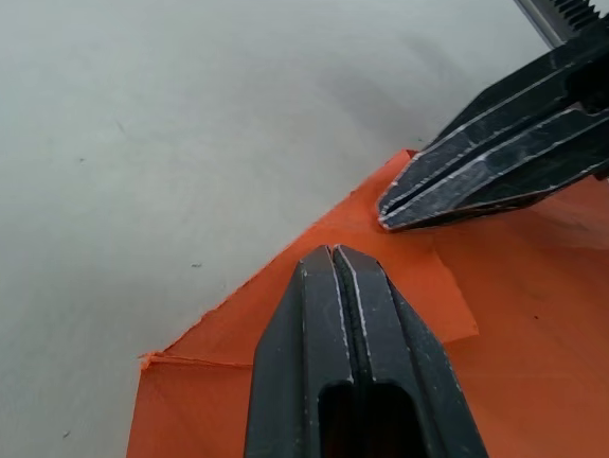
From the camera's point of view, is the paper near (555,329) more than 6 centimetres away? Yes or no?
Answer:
Yes.
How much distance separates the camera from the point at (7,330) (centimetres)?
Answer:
Roughly 9.0 centimetres.
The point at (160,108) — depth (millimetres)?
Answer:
Roughly 138 millimetres.
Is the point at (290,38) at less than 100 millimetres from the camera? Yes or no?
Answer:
No.
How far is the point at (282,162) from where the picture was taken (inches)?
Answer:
Roughly 5.2 inches.
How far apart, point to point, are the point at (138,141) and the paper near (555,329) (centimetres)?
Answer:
Roughly 13.2 centimetres.
